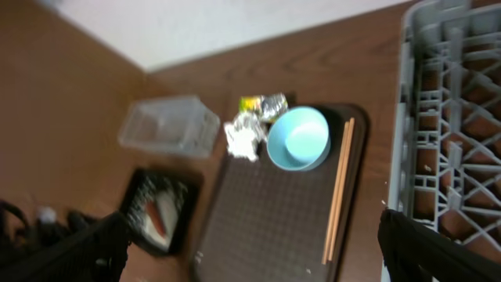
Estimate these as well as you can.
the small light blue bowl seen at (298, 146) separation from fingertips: 0.41 m
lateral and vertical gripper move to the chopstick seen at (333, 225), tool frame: 0.13 m right / 0.22 m down
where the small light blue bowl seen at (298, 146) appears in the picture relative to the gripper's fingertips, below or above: above
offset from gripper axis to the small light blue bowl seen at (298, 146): 0.10 m right / 0.15 m down
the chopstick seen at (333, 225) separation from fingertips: 0.35 m
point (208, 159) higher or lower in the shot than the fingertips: higher
